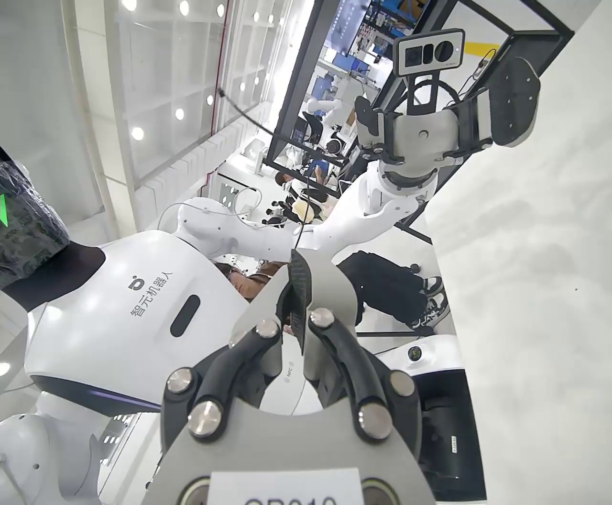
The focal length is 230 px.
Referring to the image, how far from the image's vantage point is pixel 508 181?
34.9 cm

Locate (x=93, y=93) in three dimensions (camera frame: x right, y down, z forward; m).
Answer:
(-2.052, -1.622, 2.095)

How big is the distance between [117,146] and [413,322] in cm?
314.5

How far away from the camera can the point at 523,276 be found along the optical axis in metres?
0.28

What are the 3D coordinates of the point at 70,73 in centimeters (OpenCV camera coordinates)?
(-220.5, -175.9, 194.5)

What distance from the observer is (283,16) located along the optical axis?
4268mm

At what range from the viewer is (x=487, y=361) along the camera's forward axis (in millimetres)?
278

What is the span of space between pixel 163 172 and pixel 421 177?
382.1 cm

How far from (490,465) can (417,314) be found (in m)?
0.88

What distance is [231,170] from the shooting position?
498.5 centimetres

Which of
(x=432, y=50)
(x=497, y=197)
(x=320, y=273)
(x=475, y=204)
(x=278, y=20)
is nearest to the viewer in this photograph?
(x=320, y=273)

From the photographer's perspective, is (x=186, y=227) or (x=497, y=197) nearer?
(x=497, y=197)

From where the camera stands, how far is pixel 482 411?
25.9 cm

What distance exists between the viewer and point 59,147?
6.906 feet

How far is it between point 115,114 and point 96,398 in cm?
300.0

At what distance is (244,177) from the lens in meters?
5.02

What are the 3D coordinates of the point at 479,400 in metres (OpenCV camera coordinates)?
(0.222, 0.179, 0.267)

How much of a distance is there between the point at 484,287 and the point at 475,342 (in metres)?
0.08

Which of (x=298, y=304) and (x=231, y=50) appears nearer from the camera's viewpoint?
(x=298, y=304)

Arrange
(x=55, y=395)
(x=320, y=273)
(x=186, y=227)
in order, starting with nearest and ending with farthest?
(x=320, y=273) → (x=55, y=395) → (x=186, y=227)

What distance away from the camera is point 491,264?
328 millimetres

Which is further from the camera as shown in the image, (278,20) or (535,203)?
(278,20)

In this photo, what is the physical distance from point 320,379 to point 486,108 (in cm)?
23.2
